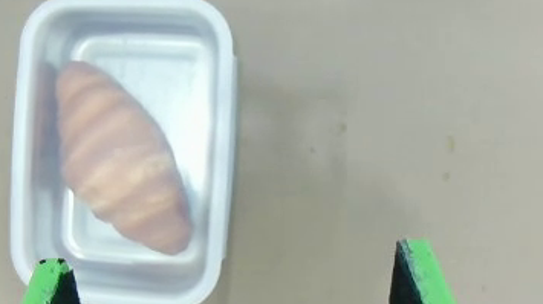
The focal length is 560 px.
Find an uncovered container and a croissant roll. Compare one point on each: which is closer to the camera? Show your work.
Uncovered container: pixel (161, 43), depth ≈ 38.5 cm
Croissant roll: pixel (118, 158), depth ≈ 34.7 cm
Comparison: 34.7 < 38.5
Answer: croissant roll
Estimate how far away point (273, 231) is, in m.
0.385
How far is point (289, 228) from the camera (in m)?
0.385
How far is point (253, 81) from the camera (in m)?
0.385
